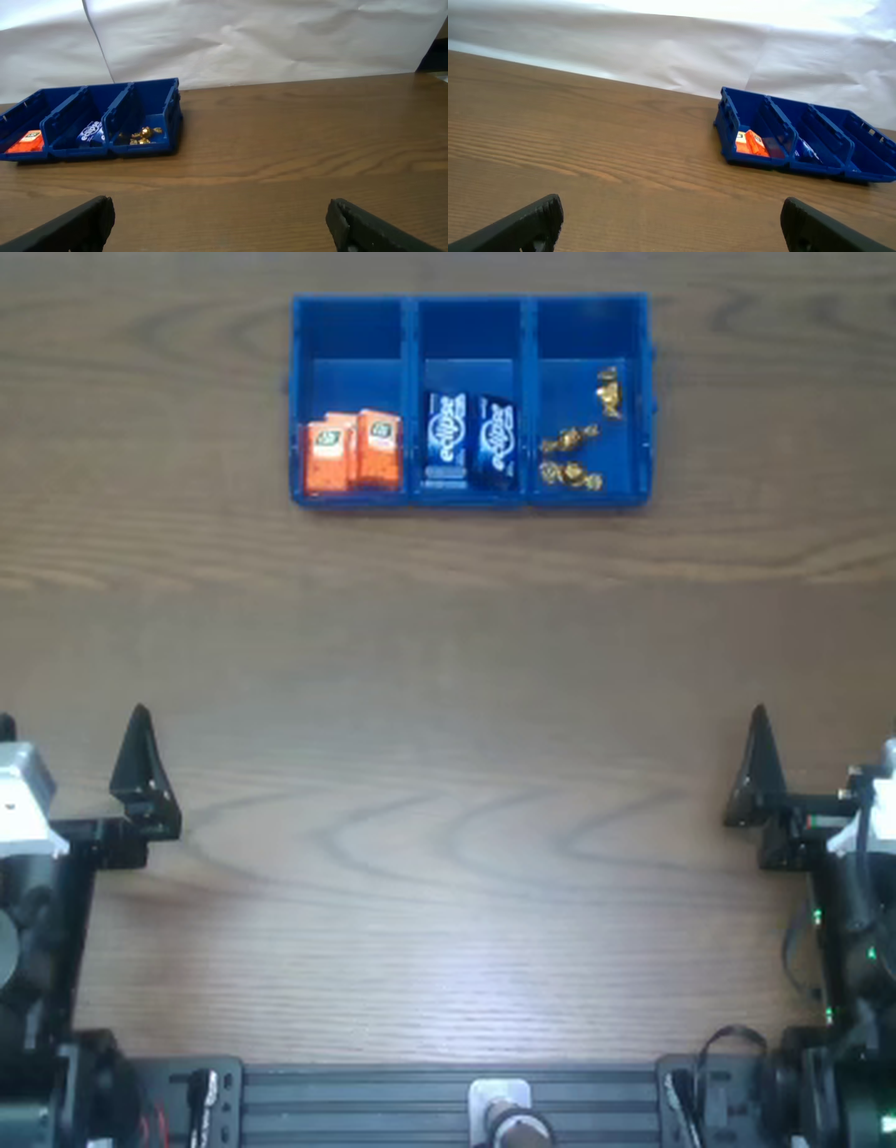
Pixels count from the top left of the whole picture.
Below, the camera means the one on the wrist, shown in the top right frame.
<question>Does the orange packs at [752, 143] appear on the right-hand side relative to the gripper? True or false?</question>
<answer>True</answer>
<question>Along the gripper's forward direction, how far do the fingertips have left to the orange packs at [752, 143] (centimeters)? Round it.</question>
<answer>29 cm</answer>
